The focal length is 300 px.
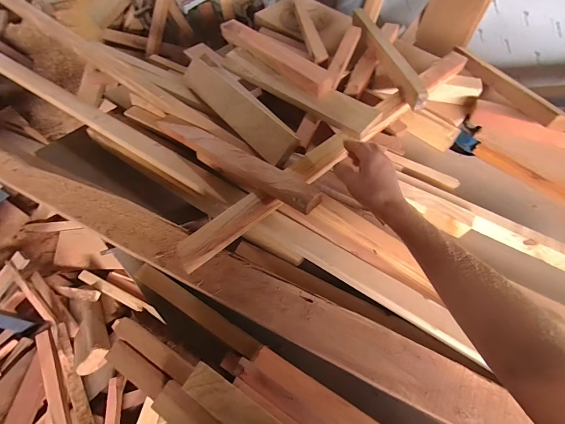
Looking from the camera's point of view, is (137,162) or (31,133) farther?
(31,133)

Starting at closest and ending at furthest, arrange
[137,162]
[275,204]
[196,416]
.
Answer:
[196,416], [275,204], [137,162]

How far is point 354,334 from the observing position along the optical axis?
0.461 meters

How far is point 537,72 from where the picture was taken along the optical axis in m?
1.492

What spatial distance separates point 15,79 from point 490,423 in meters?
1.352

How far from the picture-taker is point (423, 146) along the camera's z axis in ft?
2.492

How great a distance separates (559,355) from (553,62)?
5.733 ft

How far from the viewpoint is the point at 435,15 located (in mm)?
1357

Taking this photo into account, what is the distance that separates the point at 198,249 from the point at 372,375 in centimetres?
32.6

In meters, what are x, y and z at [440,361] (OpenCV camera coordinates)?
(0.235, 0.222, 0.445)

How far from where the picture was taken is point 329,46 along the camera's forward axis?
3.097 ft

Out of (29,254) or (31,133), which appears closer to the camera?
(29,254)

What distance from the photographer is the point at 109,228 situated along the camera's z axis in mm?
565

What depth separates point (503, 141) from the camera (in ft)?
2.280

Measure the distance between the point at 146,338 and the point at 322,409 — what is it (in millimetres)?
286

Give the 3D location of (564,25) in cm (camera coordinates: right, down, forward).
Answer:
(121.1, -80.0, 128.2)

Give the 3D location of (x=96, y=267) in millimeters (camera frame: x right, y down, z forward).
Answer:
(-838, 248, 1349)

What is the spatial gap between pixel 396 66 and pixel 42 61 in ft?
8.198

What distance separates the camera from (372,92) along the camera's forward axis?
0.807m

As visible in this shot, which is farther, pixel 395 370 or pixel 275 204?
pixel 275 204

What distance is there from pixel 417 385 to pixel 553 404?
0.186m

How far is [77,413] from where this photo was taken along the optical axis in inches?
40.65

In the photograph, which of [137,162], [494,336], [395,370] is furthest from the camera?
[137,162]
